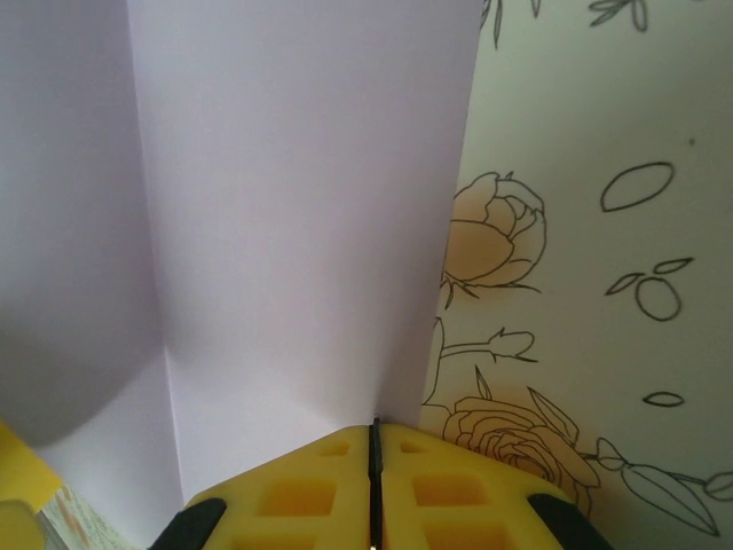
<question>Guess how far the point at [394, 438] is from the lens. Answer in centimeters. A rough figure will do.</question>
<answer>Roughly 8 cm.</answer>
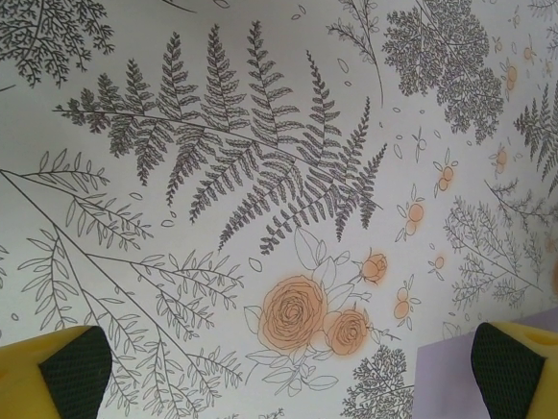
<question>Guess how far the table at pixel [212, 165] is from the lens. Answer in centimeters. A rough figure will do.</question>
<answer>Roughly 16 cm.</answer>
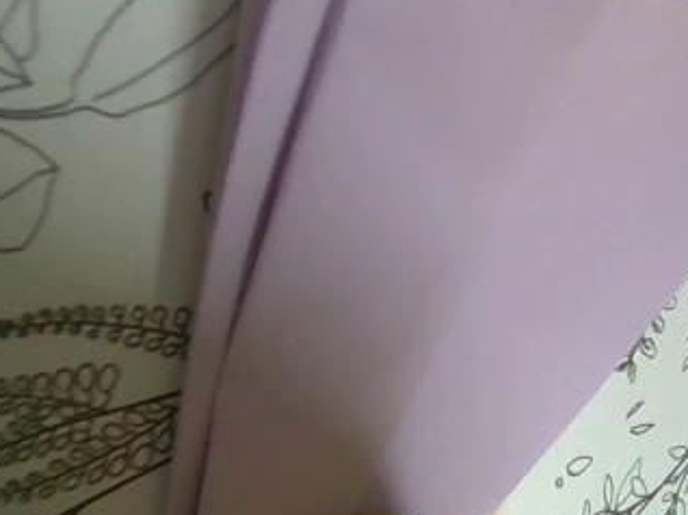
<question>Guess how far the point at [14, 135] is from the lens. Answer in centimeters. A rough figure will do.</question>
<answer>Roughly 6 cm.</answer>
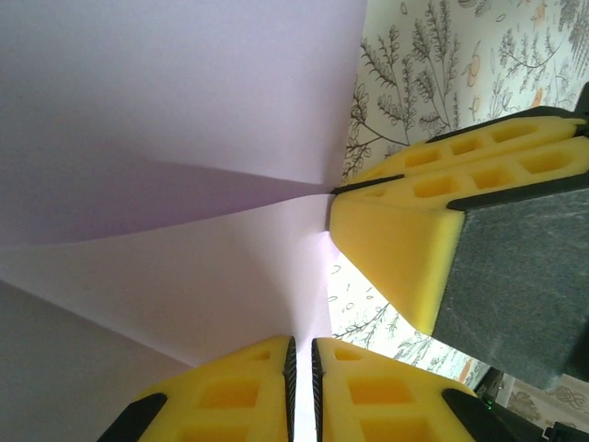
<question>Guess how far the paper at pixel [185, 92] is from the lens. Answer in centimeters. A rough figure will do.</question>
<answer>Roughly 7 cm.</answer>
